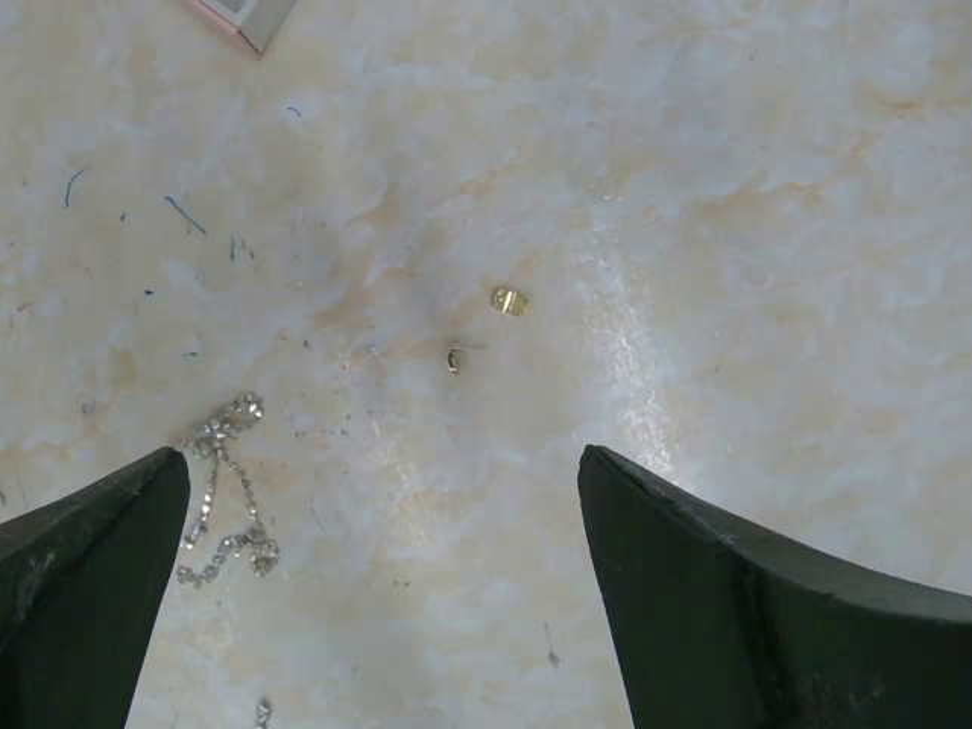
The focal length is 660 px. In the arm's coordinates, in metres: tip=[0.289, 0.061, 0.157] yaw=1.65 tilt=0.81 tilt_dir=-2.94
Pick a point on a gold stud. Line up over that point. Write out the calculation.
Gold stud: pixel (509, 301)
Where the gripper would land: (428, 393)
Offset right in the image ~ 0.034 m
Offset up in the image ~ 0.040 m
Image right, in the arm's axes = (cos(yaw), sin(yaw)) = (cos(1.65), sin(1.65)) = (-0.079, 0.997)
Image up, in the arm's axes = (-sin(yaw), cos(yaw)) = (-0.997, -0.079)
Move = offset right * image right + offset up * image up = 0.034 * (-0.079, 0.997) + 0.040 * (-0.997, -0.079) = (-0.043, 0.031) m
New position = tip + move = (0.289, 0.061) + (-0.043, 0.031) = (0.246, 0.092) m
Distance to move = sqrt((-0.043)**2 + 0.031**2) = 0.053 m
Lined up already (within 0.02 m)? 0.053 >= 0.02, so no
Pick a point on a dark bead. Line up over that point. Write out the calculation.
Dark bead: pixel (456, 360)
Where the gripper would land: (428, 393)
Offset right in the image ~ 0.012 m
Offset up in the image ~ 0.014 m
Image right, in the arm's axes = (cos(yaw), sin(yaw)) = (cos(1.65), sin(1.65)) = (-0.079, 0.997)
Image up, in the arm's axes = (-sin(yaw), cos(yaw)) = (-0.997, -0.079)
Move = offset right * image right + offset up * image up = 0.012 * (-0.079, 0.997) + 0.014 * (-0.997, -0.079) = (-0.015, 0.011) m
New position = tip + move = (0.289, 0.061) + (-0.015, 0.011) = (0.274, 0.072) m
Distance to move = sqrt((-0.015)**2 + 0.011**2) = 0.019 m
Lined up already (within 0.02 m)? 0.019 < 0.02, so yes
